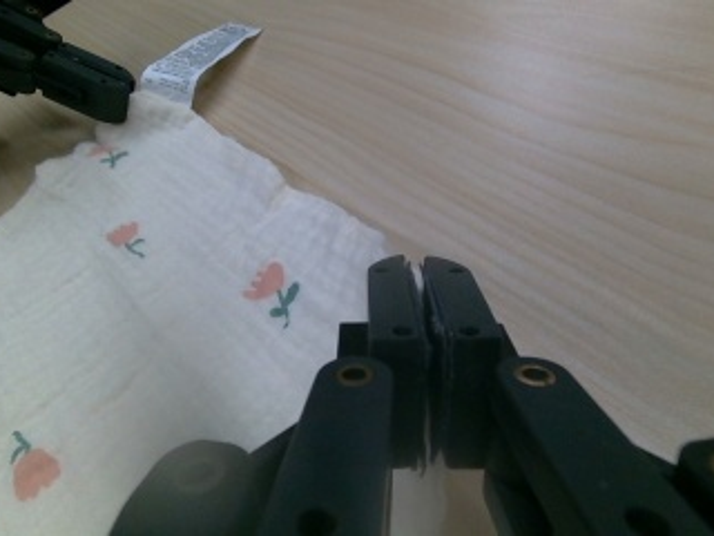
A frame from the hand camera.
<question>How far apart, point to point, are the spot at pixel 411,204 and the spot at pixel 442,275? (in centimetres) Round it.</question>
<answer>9</answer>
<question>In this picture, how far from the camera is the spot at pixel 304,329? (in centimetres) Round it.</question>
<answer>16</answer>
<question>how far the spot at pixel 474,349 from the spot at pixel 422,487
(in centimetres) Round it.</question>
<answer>4</answer>
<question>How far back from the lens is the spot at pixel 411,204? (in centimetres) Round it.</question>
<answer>18</answer>
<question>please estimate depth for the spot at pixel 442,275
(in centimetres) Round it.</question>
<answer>10</answer>
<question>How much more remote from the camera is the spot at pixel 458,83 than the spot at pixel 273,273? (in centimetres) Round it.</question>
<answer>3</answer>
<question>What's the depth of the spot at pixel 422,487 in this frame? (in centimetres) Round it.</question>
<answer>10</answer>
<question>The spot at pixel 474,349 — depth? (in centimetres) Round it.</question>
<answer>7</answer>
